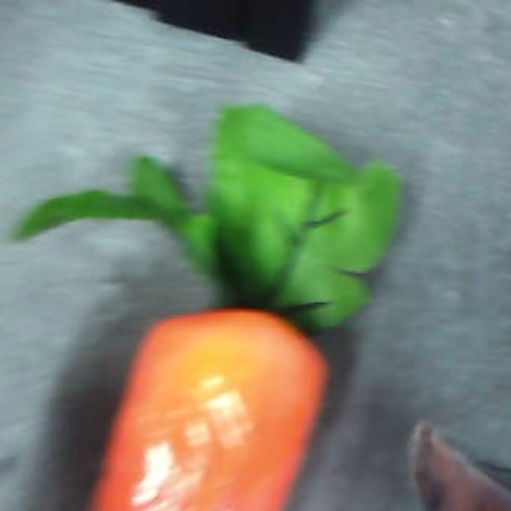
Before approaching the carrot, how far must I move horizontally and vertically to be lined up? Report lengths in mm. 10 millimeters right, 12 millimeters up
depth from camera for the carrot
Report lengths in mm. 132 millimeters
